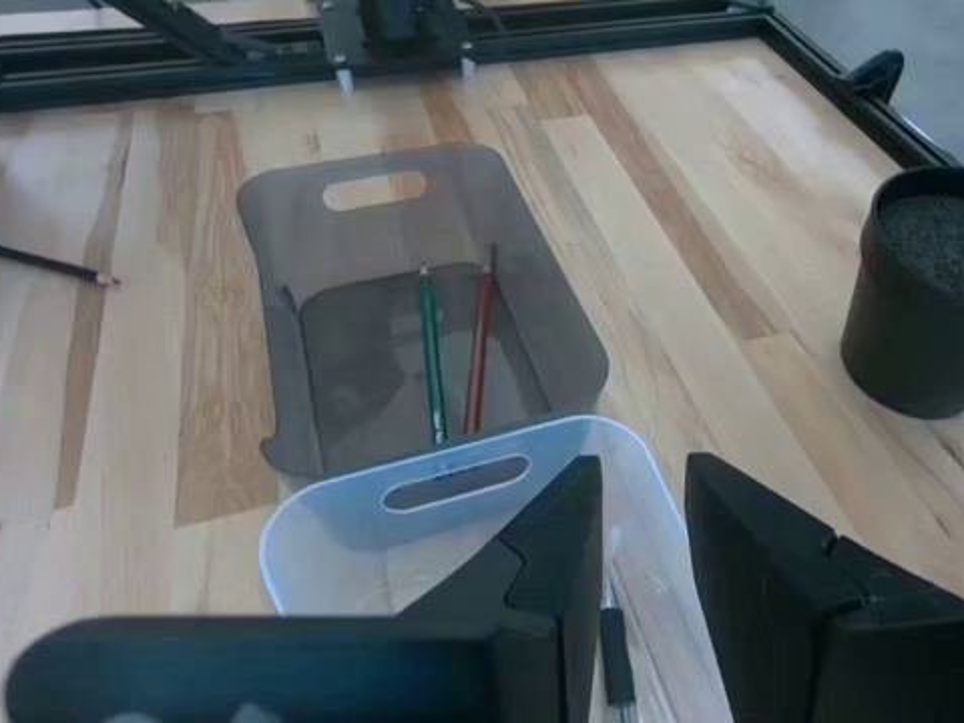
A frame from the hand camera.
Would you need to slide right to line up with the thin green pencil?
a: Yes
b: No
b
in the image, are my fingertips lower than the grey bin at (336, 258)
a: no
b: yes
b
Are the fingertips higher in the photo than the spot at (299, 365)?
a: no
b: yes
a
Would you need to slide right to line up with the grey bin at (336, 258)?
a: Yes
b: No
b
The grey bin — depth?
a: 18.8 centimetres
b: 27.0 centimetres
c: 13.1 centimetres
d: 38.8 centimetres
d
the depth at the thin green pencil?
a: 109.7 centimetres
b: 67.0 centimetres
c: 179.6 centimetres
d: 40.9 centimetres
d
